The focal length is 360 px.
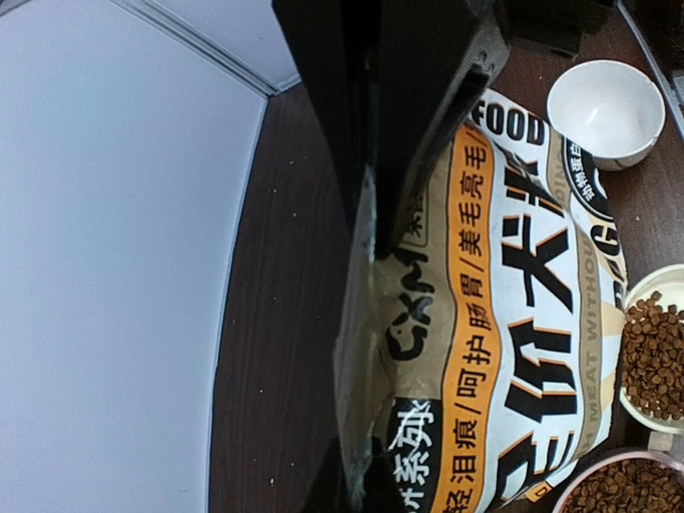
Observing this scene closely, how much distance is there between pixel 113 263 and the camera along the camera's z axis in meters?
0.50

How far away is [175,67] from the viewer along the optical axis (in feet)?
1.98

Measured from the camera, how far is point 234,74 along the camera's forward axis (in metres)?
0.71

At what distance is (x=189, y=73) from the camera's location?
629mm

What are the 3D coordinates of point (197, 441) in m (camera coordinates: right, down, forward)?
(-0.284, 0.321, 0.570)

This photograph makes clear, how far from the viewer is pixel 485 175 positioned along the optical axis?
0.14m

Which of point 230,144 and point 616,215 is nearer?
point 616,215

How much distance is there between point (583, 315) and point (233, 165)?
71.2 cm

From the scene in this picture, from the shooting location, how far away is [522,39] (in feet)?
0.27

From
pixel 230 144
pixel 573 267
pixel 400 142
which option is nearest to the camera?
pixel 400 142

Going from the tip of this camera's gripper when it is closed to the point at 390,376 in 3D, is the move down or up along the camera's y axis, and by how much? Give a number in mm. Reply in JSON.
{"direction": "up", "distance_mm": 21}

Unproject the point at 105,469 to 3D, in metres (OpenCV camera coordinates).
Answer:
(-0.401, 0.329, 0.428)

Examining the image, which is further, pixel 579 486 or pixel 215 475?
pixel 215 475

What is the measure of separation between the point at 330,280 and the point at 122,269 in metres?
0.35

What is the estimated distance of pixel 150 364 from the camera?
530mm

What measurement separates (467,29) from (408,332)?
85mm

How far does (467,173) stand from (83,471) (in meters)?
0.65

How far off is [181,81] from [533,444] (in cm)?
78.8

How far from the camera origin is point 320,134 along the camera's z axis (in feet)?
1.95

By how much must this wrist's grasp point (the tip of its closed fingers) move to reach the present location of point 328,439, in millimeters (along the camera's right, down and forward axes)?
(-29, 162, 322)

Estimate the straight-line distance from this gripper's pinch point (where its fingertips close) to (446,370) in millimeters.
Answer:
39

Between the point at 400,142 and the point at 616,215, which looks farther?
the point at 616,215

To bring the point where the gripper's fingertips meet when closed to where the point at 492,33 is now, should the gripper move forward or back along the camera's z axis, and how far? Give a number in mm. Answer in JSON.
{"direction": "back", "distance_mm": 32}

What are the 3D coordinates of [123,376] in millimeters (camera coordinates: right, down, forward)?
(-372, 178, 489)

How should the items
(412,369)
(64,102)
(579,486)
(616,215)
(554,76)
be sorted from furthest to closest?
(64,102)
(554,76)
(616,215)
(579,486)
(412,369)

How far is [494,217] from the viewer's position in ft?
0.45

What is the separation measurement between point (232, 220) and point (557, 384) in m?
0.67
